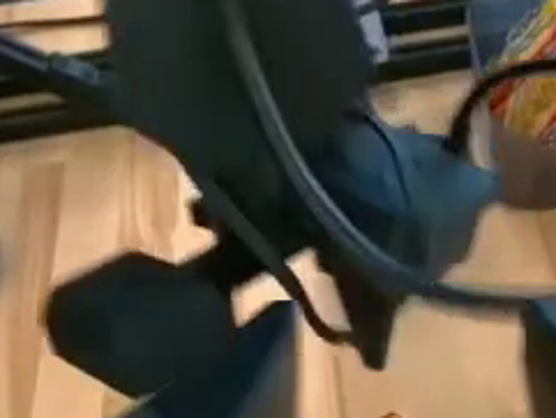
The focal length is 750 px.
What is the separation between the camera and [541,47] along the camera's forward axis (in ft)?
1.525

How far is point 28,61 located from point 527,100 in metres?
0.352

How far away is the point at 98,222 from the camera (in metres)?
0.554

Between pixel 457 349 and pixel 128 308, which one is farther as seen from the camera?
pixel 457 349

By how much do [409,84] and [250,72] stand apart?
0.420 m

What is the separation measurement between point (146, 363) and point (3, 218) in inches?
14.88

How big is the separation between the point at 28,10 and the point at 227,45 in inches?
23.85

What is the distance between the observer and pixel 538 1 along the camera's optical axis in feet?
1.687

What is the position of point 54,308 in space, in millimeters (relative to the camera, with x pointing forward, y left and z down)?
(255, 72, 33)

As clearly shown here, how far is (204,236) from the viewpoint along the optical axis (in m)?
0.528

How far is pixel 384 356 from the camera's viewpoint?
1.151 feet

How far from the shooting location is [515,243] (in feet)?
1.573

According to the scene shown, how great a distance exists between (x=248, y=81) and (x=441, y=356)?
29.8cm

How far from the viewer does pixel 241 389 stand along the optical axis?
0.077m

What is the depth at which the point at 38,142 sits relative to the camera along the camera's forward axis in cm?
61.9

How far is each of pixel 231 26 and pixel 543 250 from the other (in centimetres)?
35.0

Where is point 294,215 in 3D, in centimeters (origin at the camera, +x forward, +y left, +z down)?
(25.7, -0.6, 0.2)

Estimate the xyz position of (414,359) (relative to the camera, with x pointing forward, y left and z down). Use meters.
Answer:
(0.442, -0.082, 0.089)

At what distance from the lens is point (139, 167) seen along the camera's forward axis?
1.906ft
